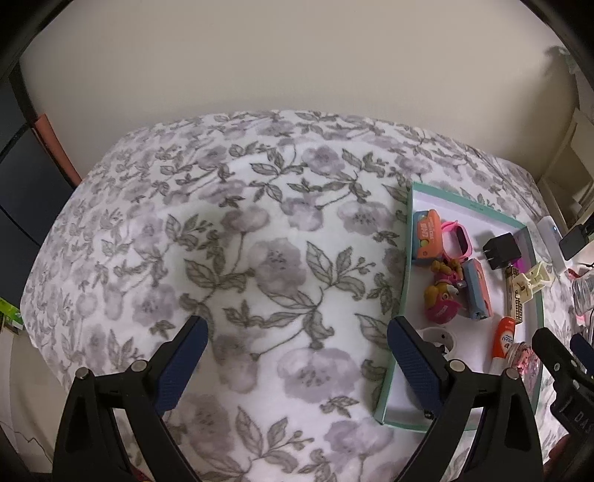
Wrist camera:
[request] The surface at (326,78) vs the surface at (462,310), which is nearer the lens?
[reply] The closer one is the surface at (462,310).
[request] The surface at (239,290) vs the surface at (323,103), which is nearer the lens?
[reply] The closer one is the surface at (239,290).
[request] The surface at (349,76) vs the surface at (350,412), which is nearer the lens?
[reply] The closer one is the surface at (350,412).
